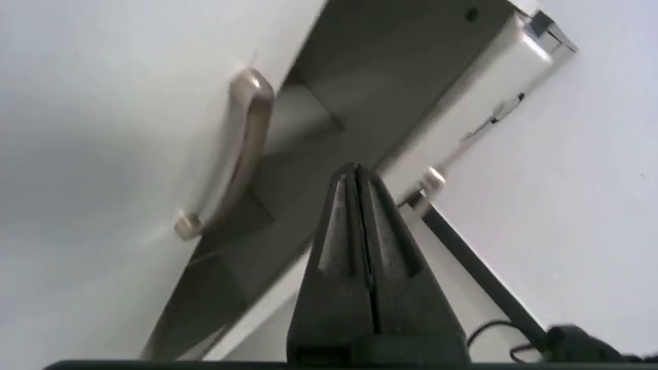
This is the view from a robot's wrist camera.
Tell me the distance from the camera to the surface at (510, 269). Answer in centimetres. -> Maybe 97.5cm.
